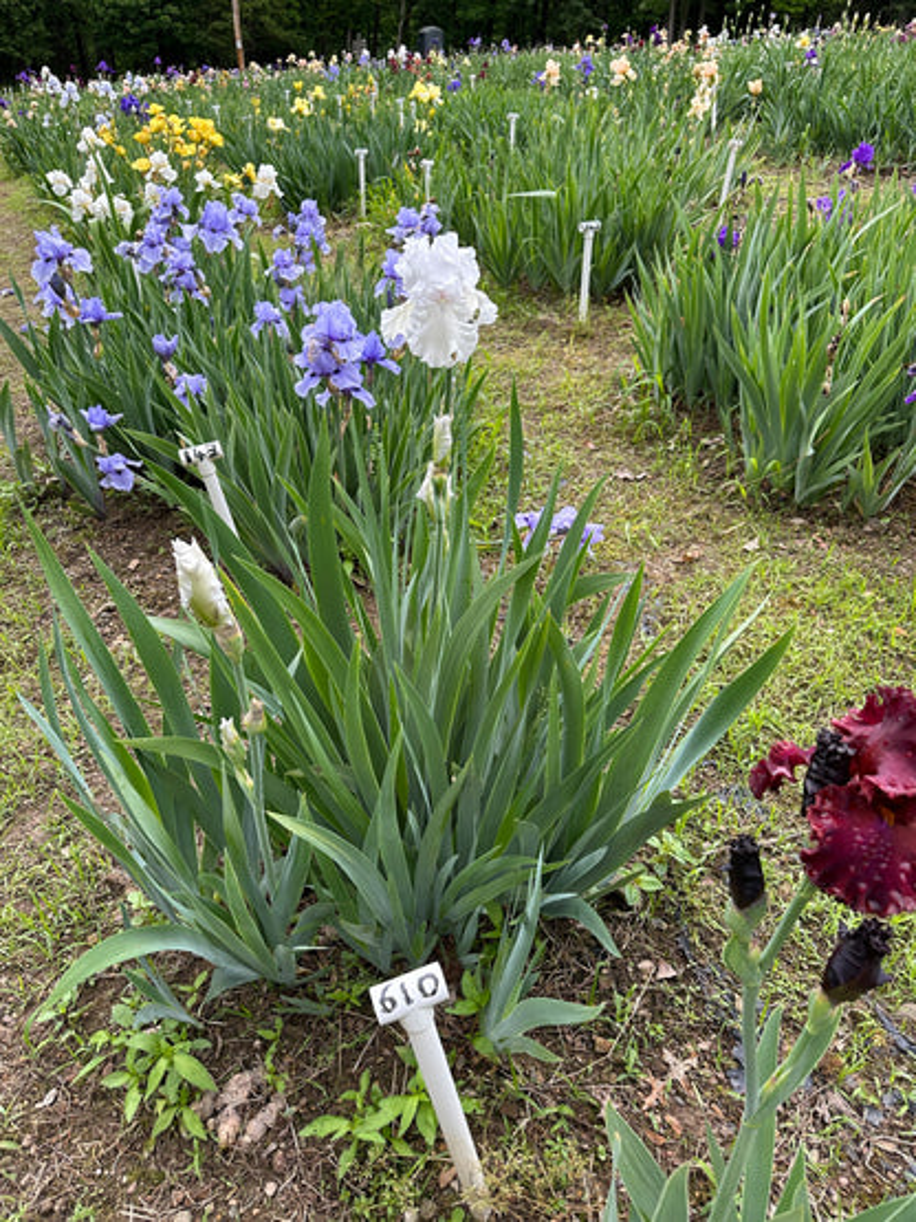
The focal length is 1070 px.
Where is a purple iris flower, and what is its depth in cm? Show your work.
Pixel: (331, 355)
Opposite edges: (326, 401), (329, 302)
Span in the image = sqrt((329 - 326)**2 + (401 - 302)**2) = 99 px
Actual span ~ 16.2 cm
Distance = focal length * actual span / span in the image = 1070 * 16.2 / 99 = 175.1 cm
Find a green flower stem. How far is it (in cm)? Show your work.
Pixel: (258, 787)
Opposite edges: (241, 663), (271, 897)
Span in the image = sqrt((271 - 241)**2 + (897 - 663)**2) = 236 px
Actual span ~ 26.3 cm
Distance = focal length * actual span / span in the image = 1070 * 26.3 / 236 = 119.2 cm
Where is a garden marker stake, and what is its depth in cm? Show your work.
Pixel: (434, 1068)
Opposite edges: (404, 976), (483, 1216)
Span in the image = sqrt((483 - 404)**2 + (1216 - 976)**2) = 253 px
Actual span ~ 23.5 cm
Distance = focal length * actual span / span in the image = 1070 * 23.5 / 253 = 99.4 cm
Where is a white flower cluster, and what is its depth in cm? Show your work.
Pixel: (439, 302)
Opposite edges: (437, 368), (439, 234)
Span in the image = sqrt((439 - 437)**2 + (368 - 234)**2) = 134 px
Actual span ~ 16.5 cm
Distance = focal length * actual span / span in the image = 1070 * 16.5 / 134 = 131.8 cm
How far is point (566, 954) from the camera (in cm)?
148.4
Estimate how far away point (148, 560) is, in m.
2.444
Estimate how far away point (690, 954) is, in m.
1.498
